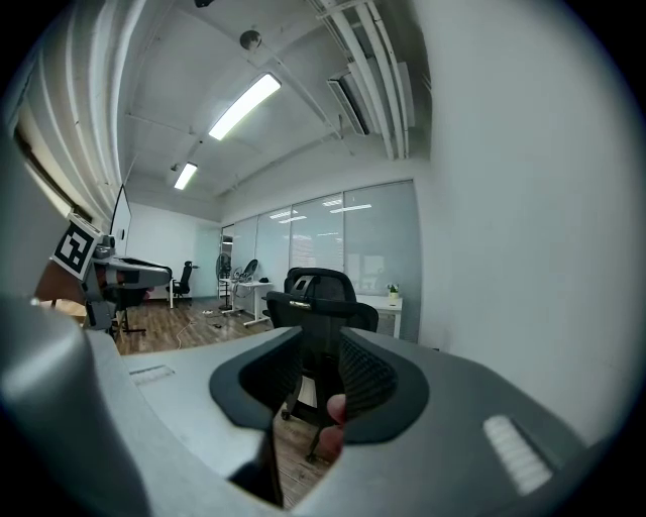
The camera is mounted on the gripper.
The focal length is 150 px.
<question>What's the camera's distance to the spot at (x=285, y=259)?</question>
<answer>9.4 ft.</answer>
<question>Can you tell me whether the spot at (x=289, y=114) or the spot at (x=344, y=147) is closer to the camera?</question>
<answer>The spot at (x=289, y=114).</answer>
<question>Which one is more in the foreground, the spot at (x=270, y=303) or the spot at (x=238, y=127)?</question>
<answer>The spot at (x=270, y=303).</answer>
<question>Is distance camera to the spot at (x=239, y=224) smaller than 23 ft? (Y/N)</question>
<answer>Y.</answer>
